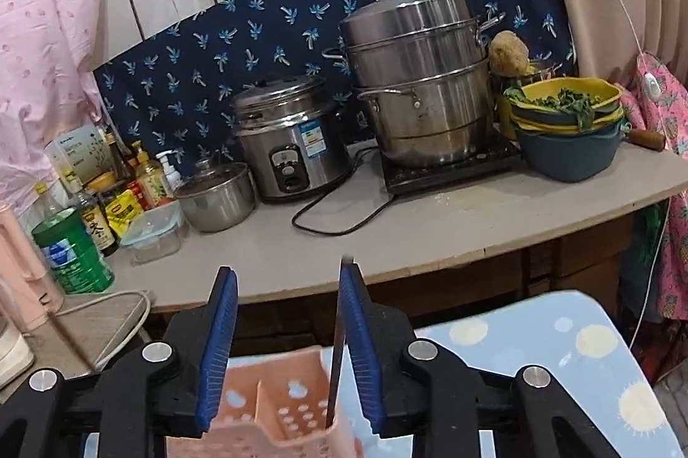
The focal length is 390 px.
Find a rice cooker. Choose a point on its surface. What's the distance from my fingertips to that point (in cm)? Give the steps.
Where the fingertips would meet: pixel (291, 290), depth: about 12.9 cm
Rice cooker: pixel (286, 129), depth: about 82.1 cm
Forward = object depth - fingertip depth = 82.1 - 12.9 = 69.2 cm
Right of the fingertips: about -0.4 cm
Down from the fingertips: about -15.3 cm
Straight-line distance = sqrt(forward^2 + right^2 + down^2) = sqrt(69.2^2 + (-0.4)^2 + (-15.3)^2) = 70.9 cm
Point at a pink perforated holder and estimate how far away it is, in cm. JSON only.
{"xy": [266, 446], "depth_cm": 25.1}
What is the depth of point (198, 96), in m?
1.143
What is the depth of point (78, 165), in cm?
103.9
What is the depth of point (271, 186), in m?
0.882
